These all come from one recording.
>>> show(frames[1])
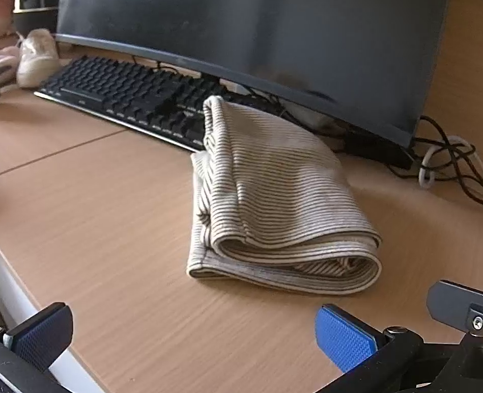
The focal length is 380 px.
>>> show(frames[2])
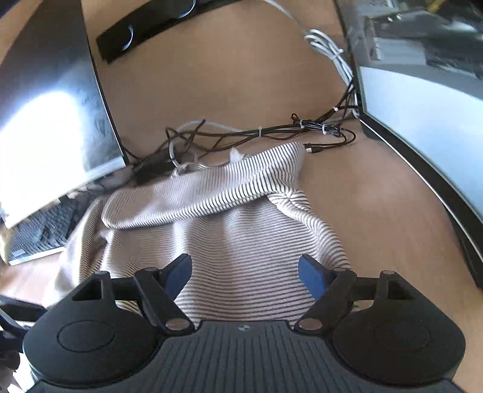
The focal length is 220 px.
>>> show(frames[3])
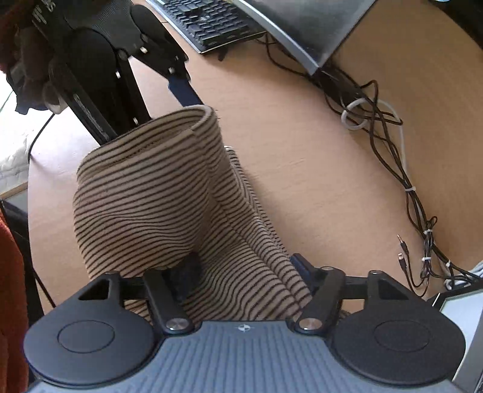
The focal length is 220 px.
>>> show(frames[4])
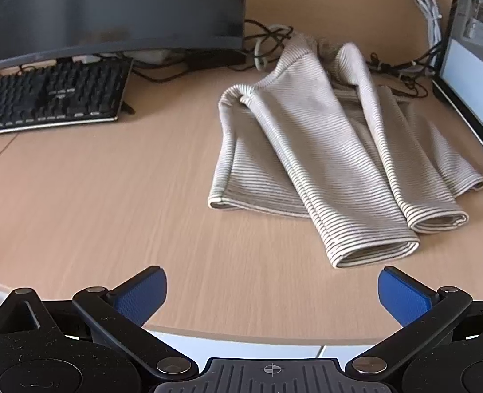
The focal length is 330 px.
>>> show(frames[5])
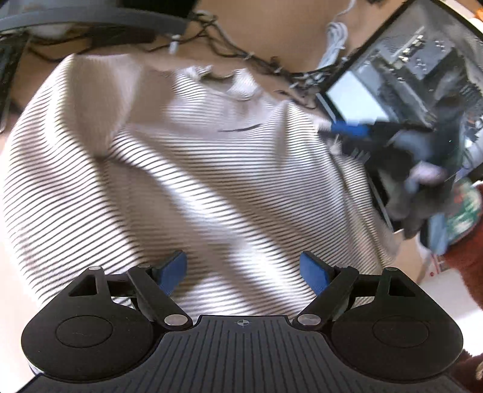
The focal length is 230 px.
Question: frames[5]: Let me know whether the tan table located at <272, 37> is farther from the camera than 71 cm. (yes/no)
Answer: No.

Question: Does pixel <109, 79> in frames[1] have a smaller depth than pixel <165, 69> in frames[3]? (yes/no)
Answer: No.

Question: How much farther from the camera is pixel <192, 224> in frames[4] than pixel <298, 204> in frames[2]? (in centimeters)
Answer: 10.6

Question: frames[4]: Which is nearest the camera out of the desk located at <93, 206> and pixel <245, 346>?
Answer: pixel <245, 346>

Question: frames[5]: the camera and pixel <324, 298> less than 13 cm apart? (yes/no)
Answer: Yes.

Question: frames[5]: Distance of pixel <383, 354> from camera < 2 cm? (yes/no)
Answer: No.

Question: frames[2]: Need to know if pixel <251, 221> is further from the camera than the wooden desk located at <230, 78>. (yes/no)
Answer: No.

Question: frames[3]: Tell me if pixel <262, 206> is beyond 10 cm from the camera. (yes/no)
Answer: Yes.

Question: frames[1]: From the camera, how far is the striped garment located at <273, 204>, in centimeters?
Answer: 31.7

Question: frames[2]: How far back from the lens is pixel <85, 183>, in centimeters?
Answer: 32.1

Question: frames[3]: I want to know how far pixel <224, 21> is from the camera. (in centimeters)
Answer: 30.6

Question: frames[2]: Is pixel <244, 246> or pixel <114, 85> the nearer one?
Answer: pixel <244, 246>

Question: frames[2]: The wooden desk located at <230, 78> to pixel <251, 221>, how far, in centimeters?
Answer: 29.9

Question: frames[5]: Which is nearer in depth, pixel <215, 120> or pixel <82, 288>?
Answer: pixel <82, 288>

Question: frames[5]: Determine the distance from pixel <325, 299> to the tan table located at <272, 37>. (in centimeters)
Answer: 43.8

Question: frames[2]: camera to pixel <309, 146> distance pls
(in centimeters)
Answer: 33.8

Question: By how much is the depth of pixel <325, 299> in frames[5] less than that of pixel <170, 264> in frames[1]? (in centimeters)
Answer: 23.9

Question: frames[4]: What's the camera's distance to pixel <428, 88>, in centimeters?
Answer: 54.1

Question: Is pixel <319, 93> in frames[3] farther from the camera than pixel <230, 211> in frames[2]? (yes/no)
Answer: Yes.

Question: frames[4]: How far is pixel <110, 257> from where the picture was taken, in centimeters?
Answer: 27.8

